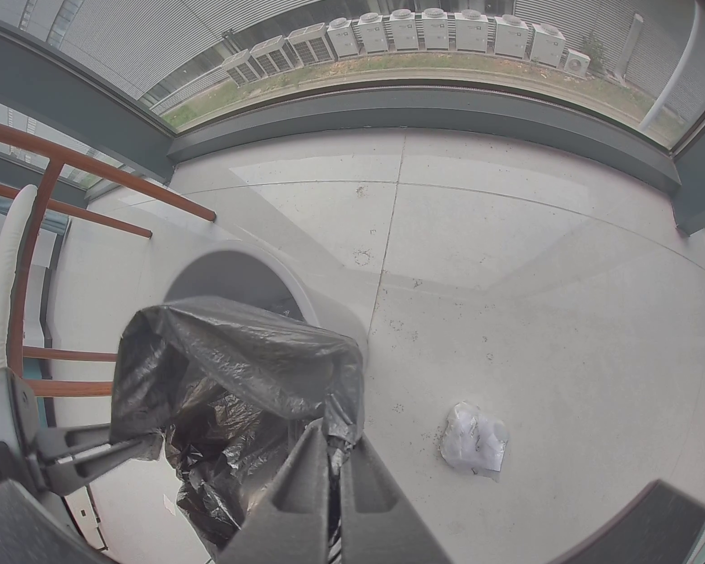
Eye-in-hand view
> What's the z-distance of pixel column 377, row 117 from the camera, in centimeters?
~42.7 cm
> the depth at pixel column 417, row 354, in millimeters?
~354 mm
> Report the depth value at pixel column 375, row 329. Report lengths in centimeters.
~37.9 cm
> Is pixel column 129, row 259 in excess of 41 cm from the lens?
Yes
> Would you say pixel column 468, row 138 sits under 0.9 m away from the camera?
Yes
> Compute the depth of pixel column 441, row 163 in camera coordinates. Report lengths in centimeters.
~40.4 cm
